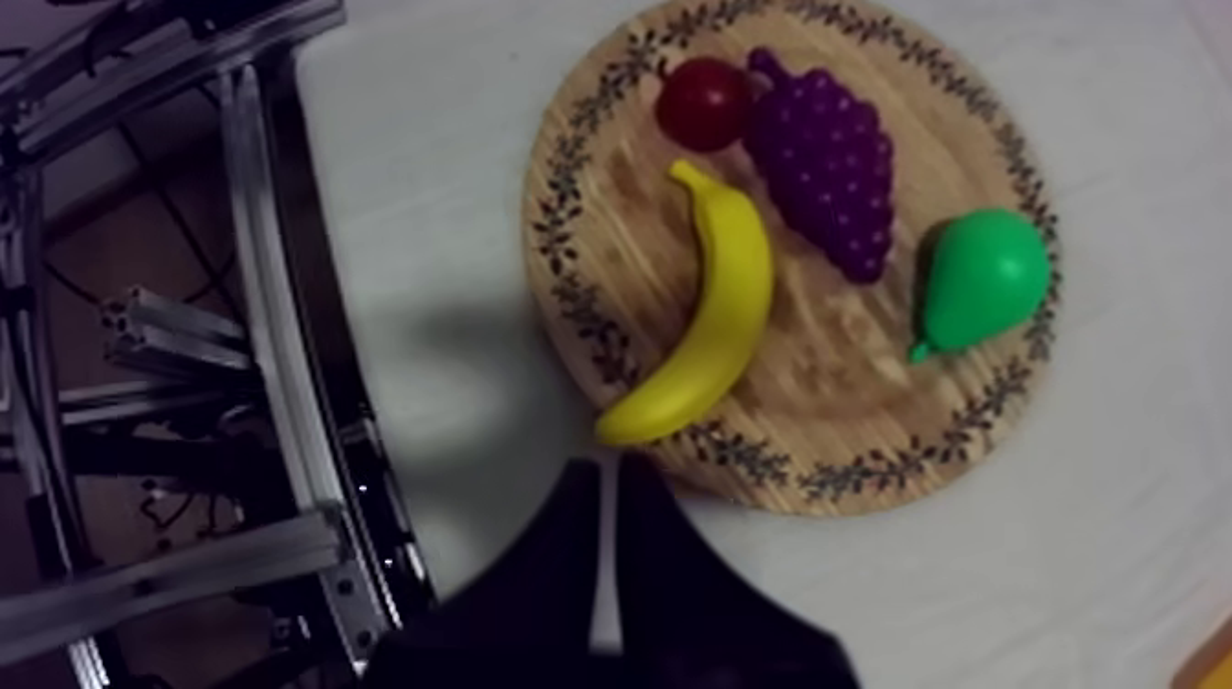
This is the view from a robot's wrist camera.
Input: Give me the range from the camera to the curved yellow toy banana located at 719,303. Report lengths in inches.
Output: 12.4 inches.
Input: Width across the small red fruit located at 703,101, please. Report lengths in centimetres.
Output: 4.5 centimetres.
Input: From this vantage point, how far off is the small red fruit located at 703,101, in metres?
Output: 0.333 metres.
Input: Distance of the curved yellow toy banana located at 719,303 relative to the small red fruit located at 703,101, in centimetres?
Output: 10.2 centimetres.
